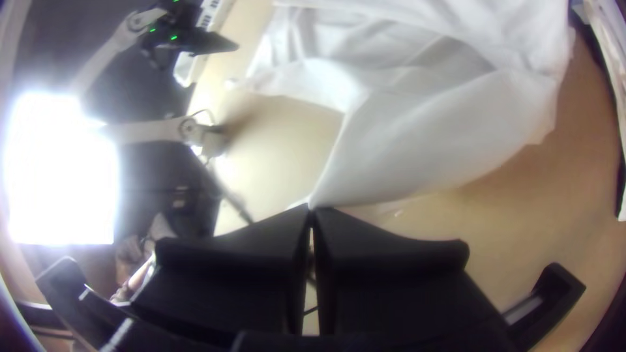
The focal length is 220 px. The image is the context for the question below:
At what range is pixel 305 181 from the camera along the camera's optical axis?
0.352 metres

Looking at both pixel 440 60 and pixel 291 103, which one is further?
pixel 291 103

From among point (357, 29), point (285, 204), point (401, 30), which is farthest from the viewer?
point (285, 204)

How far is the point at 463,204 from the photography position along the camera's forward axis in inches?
8.44

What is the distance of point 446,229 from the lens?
0.224 metres

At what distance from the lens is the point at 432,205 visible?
238 mm

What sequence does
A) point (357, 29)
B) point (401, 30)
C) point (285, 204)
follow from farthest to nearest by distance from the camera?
point (285, 204)
point (357, 29)
point (401, 30)

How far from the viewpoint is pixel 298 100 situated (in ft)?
1.230

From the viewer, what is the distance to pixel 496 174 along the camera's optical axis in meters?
0.193

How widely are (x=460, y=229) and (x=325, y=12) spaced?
40.8cm

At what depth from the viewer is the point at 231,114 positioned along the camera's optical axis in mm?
493

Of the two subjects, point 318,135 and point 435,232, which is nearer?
point 435,232

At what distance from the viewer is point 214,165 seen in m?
0.521

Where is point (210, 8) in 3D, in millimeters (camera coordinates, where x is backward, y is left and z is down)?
(-848, 499, -685)

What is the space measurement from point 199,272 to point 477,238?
282 mm

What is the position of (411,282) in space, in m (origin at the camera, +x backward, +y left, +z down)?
(-0.038, -0.020, 0.028)

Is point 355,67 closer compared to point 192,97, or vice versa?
point 355,67

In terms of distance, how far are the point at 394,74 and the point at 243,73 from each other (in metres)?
0.353

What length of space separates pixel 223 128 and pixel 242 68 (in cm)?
15.3

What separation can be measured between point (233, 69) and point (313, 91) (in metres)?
0.277

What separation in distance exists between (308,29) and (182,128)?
0.323 meters

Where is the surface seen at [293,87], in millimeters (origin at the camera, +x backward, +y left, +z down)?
(-383, 35, -109)

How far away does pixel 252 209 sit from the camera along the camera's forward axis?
0.422 m
